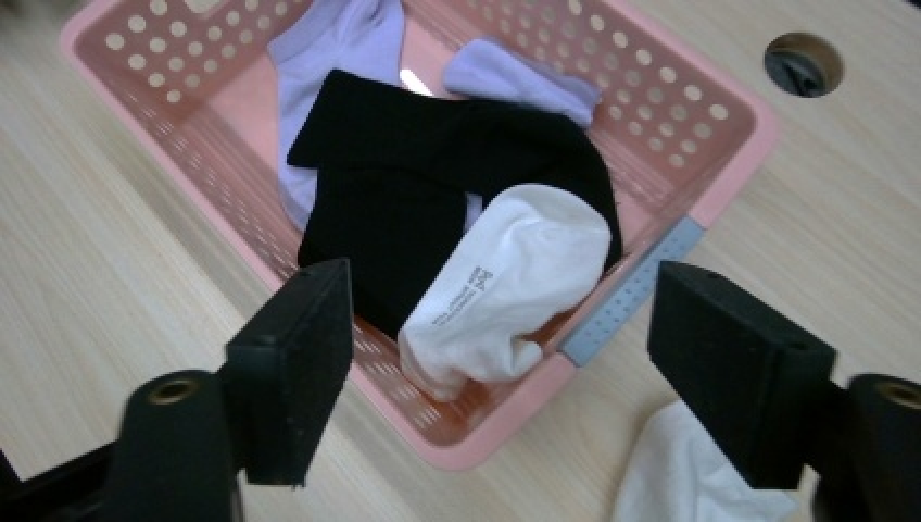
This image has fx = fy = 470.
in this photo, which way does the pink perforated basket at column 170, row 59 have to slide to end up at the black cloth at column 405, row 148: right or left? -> right
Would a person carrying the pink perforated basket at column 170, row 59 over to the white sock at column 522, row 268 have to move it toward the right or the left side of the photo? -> right
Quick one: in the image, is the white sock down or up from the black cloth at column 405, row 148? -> down
